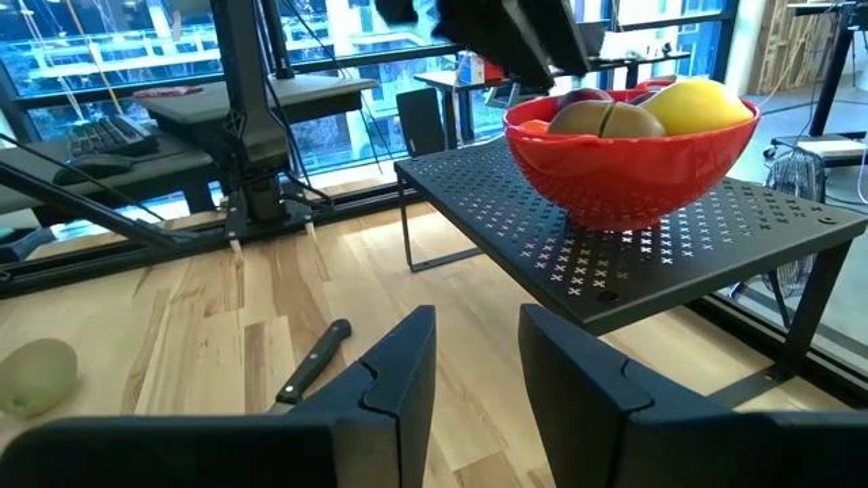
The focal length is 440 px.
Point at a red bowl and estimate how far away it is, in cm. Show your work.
Location: (619, 182)
Endpoints: (519, 162), (730, 167)
Apparent span = √((730 - 519)² + (167 - 162)²) = 211 px
Physical span ≈ 11.7 cm
Distance from the camera = focal length · physical span / apparent span = 440 · 11.7 / 211 = 24.4 cm
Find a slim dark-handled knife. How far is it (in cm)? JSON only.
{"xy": [339, 331], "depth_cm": 42.5}
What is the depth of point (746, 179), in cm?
277.1
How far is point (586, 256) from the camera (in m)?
0.26
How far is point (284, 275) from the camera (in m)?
0.55
